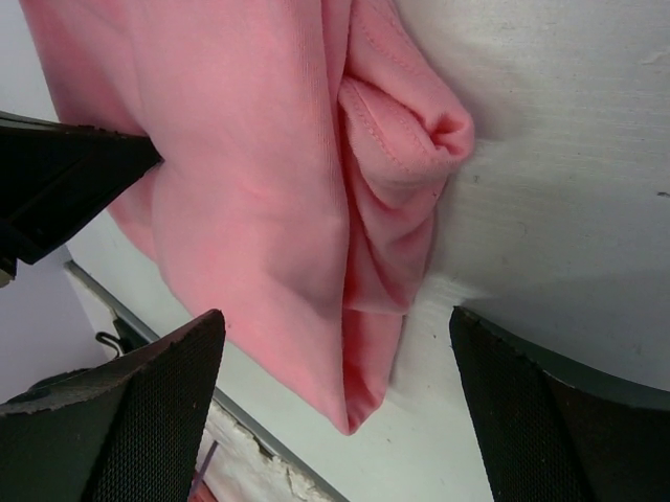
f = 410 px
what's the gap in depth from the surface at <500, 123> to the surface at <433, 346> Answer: 5.6 cm
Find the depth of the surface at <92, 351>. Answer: 76.9 cm
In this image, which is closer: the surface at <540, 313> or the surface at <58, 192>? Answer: the surface at <540, 313>
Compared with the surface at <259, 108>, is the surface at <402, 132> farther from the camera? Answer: no
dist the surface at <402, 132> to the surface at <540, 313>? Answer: 7.0 cm
